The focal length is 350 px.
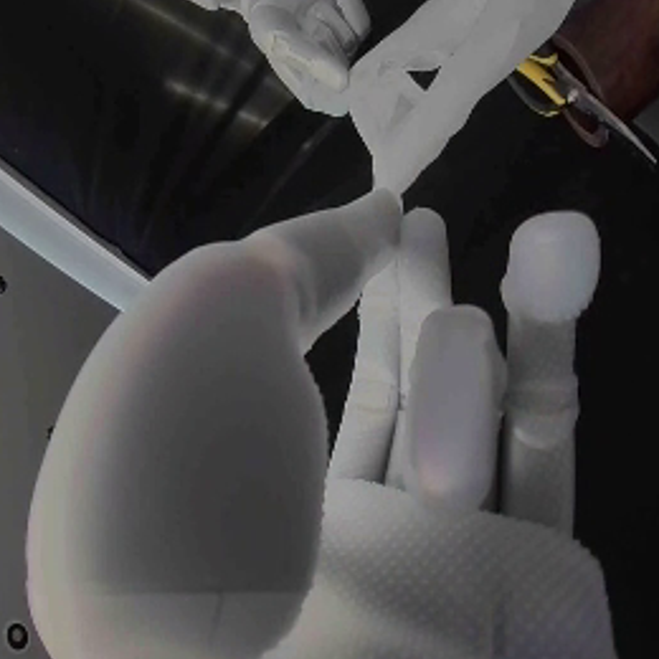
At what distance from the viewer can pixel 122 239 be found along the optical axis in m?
1.298

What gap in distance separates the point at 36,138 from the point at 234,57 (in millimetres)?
820

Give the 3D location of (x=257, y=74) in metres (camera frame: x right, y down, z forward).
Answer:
(-0.218, -0.632, 0.935)

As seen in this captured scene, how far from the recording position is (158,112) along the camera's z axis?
958mm

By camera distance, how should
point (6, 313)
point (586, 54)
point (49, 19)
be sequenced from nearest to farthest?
point (586, 54)
point (49, 19)
point (6, 313)

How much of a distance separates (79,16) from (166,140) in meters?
0.449

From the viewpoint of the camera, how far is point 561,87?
0.685 ft

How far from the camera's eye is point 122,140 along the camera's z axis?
100.1cm

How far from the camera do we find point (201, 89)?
93.5 centimetres

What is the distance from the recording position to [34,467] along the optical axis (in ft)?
2.712

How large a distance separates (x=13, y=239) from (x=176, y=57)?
0.829 metres

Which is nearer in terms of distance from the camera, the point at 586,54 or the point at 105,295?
the point at 586,54

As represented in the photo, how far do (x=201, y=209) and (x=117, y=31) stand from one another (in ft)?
2.003

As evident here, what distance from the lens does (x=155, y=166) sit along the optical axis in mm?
1089

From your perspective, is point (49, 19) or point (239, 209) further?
point (239, 209)

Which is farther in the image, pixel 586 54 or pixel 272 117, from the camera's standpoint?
pixel 272 117

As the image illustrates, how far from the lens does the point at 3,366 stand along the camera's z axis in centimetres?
81.9

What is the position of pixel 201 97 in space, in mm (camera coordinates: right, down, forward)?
(-403, -593, 951)

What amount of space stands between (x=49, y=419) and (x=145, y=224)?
0.716m

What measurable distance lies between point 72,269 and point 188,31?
0.858 metres

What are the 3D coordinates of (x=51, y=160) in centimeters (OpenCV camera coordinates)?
(-106.8, -52.0, 99.7)

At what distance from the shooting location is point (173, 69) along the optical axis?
87.1cm

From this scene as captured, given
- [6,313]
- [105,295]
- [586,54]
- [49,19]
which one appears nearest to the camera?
[586,54]
